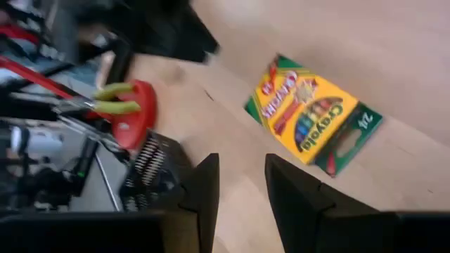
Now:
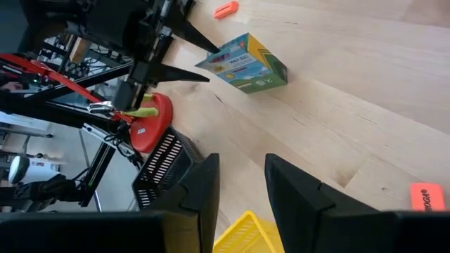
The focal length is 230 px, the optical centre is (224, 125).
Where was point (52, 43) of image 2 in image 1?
[25, 8]
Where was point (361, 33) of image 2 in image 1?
[402, 21]
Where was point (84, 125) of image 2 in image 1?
[59, 118]
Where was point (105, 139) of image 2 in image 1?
[86, 133]
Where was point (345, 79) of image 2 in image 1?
[374, 89]
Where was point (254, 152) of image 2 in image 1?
[250, 170]
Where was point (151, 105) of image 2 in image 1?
[131, 97]
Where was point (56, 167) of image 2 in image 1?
[58, 137]
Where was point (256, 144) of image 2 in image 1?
[254, 161]
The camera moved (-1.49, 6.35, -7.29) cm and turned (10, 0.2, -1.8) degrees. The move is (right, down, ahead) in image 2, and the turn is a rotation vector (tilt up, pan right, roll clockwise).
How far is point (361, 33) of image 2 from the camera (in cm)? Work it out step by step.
Match in image 1: (402, 21)
Lens distortion: small
Corrected for the turn = (402, 21) rotated by (-10, -0.2, 1.8) degrees = (393, 72)
Disparity in y = 72 - 33 = 39 px
Pixels from centre = 72 - 125 = -53 px
Depth = (focal length * move down - pixels from centre * move ahead) / disparity = (230 * 6.35 - (-53) * (-7.29)) / 39 = (1460.5 - 386.37) / 39 = 1074.13 / 39 = 27.5 cm
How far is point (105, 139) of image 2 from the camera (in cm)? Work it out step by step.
Match in image 1: (86, 133)
Lens distortion: small
Corrected for the turn = (86, 133) rotated by (-10, -0.2, 1.8) degrees = (81, 169)
Disparity in y = 169 - 139 = 30 px
Pixels from centre = 169 - 125 = 44 px
Depth = (focal length * move down - pixels from centre * move ahead) / disparity = (230 * 6.35 - 44 * (-7.29)) / 30 = (1460.5 - (-320.76)) / 30 = 1781.26 / 30 = 59.4 cm
